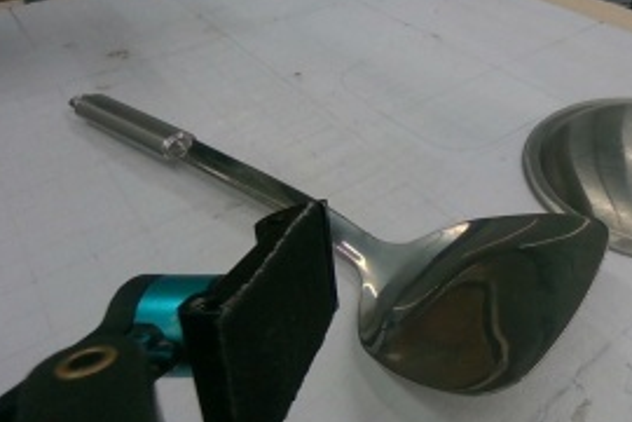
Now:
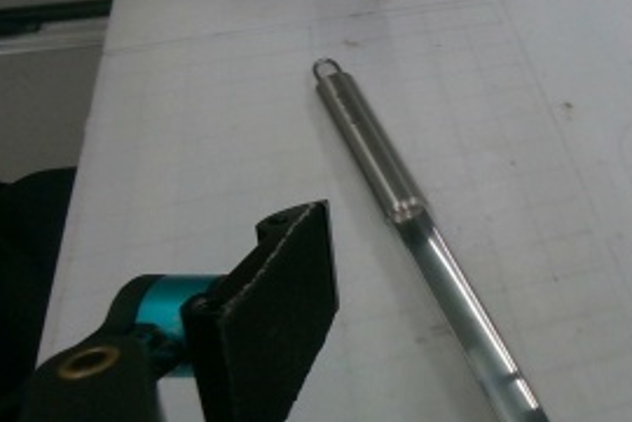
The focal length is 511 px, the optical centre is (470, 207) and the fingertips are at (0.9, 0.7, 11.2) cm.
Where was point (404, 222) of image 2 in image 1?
[179, 152]
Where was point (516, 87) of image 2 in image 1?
[254, 75]
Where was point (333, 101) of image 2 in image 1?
[92, 111]
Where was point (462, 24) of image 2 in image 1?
[199, 56]
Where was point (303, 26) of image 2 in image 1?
[52, 89]
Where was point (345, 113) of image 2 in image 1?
[105, 113]
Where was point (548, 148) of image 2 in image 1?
[289, 97]
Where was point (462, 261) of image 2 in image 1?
[242, 163]
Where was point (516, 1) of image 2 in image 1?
[240, 35]
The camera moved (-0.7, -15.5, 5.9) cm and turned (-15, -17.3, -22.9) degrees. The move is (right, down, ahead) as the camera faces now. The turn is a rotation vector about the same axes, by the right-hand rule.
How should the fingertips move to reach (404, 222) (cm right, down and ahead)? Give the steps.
Same point in image 1: (179, 152)
Lens distortion: small
Corrected for the turn = (179, 152) rotated by (15, 17.3, 22.9) degrees = (407, -54)
Parallax in y = -54 - 222 = -276 px
Pixels from centre = -54 - 207 = -261 px
Depth = (focal length * move down - pixels from centre * move ahead) / parallax = (511 * (-15.5) - (-261) * 5.9) / (-276) = (-7920.5 - (-1539.9)) / (-276) = -6380.6 / (-276) = 23.1 cm
Right of the camera = (x - centre x) * depth / focal length = (404 - 470) * 23.1 / 511 = -3.0 cm
Down from the camera = (y - centre y) * depth / focal length = (222 - 207) * 23.1 / 511 = 0.7 cm
Offset = (right, down, depth) - fingertips = (-3.0, 0.7, 23.1) - (0.9, 0.7, 11.2) = (-3.9, 0.0, 11.9) cm
Between the fingers? no
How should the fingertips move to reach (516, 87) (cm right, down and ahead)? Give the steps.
Same point in image 1: (254, 75)
Lens distortion: small
Corrected for the turn = (254, 75) rotated by (15, 17.3, 22.9) degrees = (499, -116)
Parallax in y = -116 - 87 = -203 px
Pixels from centre = -116 - 207 = -323 px
Depth = (focal length * move down - pixels from centre * move ahead) / parallax = (511 * (-15.5) - (-323) * 5.9) / (-203) = (-7920.5 - (-1905.7)) / (-203) = -6014.8 / (-203) = 29.6 cm
Right of the camera = (x - centre x) * depth / focal length = (516 - 470) * 29.6 / 511 = 2.7 cm
Down from the camera = (y - centre y) * depth / focal length = (87 - 207) * 29.6 / 511 = -7.0 cm
Offset = (right, down, depth) - fingertips = (2.7, -7.0, 29.6) - (0.9, 0.7, 11.2) = (1.8, -7.7, 18.4) cm
Between the fingers? no
